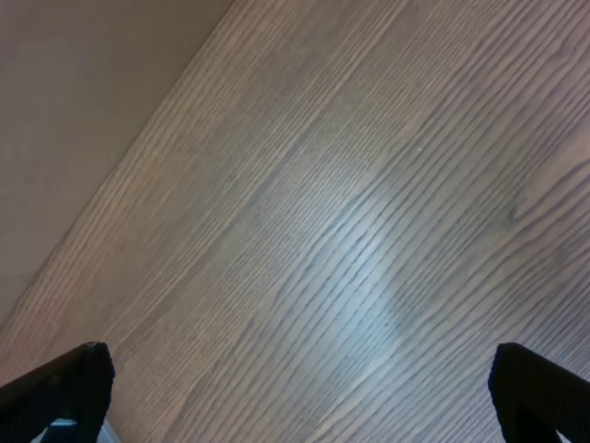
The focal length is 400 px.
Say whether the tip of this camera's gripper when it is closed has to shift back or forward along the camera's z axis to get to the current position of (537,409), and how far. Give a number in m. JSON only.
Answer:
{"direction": "back", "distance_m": 0.018}

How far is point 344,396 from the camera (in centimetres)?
39.1

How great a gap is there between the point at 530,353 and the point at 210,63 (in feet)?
1.498

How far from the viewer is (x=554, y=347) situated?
341 mm

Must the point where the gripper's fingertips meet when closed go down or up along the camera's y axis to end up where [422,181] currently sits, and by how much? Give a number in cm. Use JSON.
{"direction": "up", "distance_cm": 7.3}

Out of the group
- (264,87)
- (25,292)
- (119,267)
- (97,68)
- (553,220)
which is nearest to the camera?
(553,220)

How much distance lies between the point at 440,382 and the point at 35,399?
36.6 cm

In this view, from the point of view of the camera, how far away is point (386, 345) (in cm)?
38.3

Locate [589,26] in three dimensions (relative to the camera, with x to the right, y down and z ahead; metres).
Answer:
(0.261, -0.173, 0.349)

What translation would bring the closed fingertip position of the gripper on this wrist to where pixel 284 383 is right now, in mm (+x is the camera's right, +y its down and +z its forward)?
(-10, 132, 315)

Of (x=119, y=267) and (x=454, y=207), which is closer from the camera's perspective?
(x=454, y=207)

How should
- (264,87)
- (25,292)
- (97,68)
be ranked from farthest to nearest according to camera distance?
1. (25,292)
2. (264,87)
3. (97,68)

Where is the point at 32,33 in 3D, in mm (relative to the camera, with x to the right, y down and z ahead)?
(-215, -153, 322)

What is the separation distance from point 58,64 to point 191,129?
146mm

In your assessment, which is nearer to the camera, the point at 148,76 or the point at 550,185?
the point at 550,185

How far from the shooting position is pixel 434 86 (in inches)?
15.15

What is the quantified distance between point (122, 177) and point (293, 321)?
0.892ft

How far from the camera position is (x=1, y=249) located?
0.446 meters

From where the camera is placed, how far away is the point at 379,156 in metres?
0.397

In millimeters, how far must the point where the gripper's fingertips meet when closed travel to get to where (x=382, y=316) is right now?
308

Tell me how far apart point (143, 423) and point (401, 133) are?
0.429m

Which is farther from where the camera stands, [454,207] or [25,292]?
[25,292]

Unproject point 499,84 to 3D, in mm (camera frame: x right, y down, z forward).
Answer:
(191, -128, 368)

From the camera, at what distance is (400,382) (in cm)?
37.7

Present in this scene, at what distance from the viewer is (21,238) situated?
456 millimetres

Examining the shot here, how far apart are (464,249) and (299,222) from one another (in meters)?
0.161

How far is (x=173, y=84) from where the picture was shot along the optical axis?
0.473 metres
